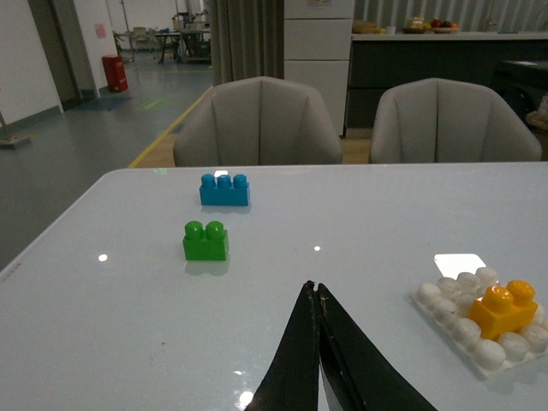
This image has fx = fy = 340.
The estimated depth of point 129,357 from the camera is 39 centimeters.
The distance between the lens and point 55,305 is 47 centimeters.
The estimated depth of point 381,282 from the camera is 49 centimeters.
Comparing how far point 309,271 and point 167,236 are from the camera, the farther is point 167,236.
